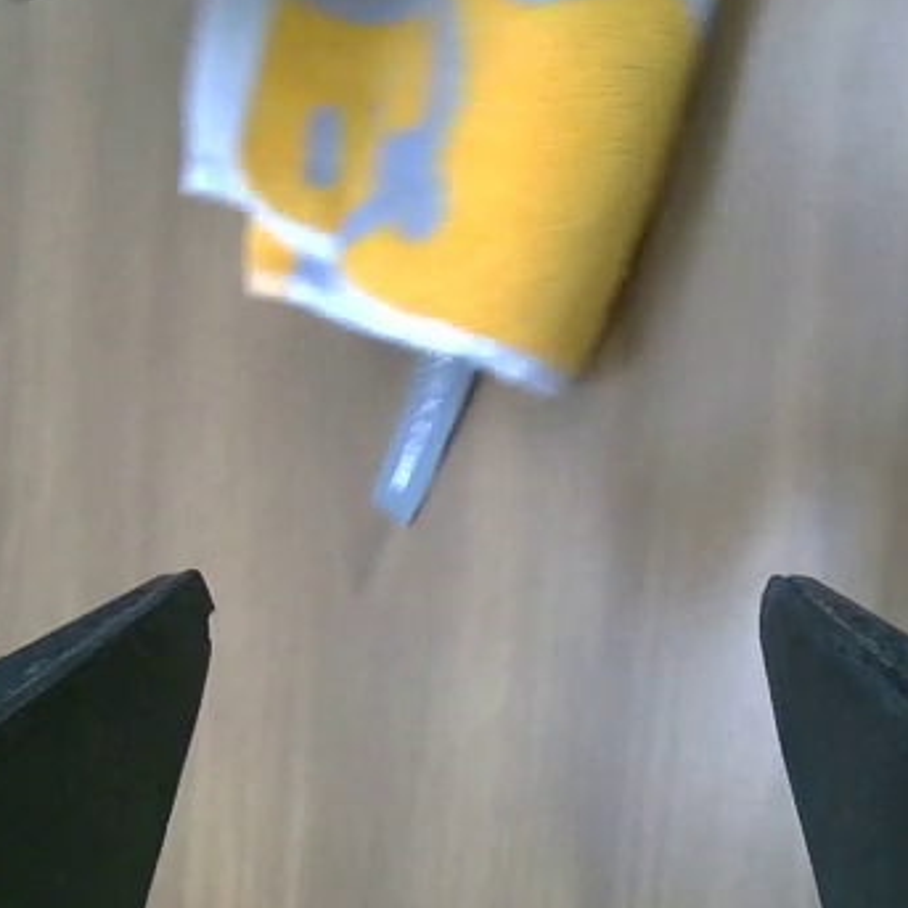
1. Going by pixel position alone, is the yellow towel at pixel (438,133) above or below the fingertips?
Above
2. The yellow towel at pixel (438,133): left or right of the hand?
Left!
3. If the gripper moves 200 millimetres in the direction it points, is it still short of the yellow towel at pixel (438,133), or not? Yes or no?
No
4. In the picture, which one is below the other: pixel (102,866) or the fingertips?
Pixel (102,866)
